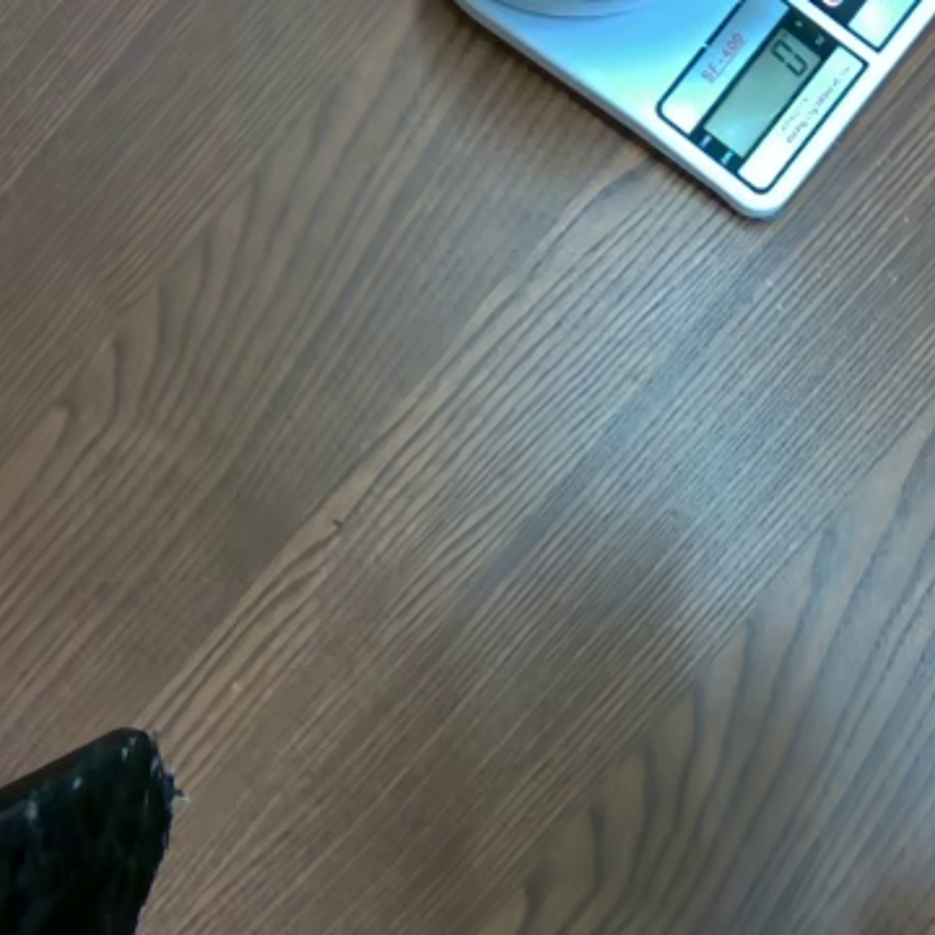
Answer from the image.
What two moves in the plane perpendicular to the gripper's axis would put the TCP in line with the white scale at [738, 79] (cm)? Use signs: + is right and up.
(+6.4, +6.5)
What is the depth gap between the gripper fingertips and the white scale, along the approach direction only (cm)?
29.3
